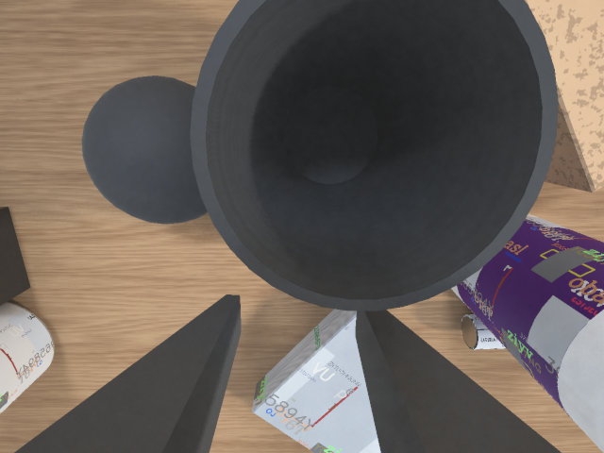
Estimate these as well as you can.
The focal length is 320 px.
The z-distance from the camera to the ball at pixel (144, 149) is 10 centimetres.
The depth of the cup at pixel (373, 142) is 15 centimetres.
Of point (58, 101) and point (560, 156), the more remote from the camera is point (58, 101).
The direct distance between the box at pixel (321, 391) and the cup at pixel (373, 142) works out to 13 centimetres.
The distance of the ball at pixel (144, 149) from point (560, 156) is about 14 centimetres.
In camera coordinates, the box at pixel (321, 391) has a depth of 17 centimetres.
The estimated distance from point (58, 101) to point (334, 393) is 20 centimetres.
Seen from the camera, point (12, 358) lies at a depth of 16 centimetres.
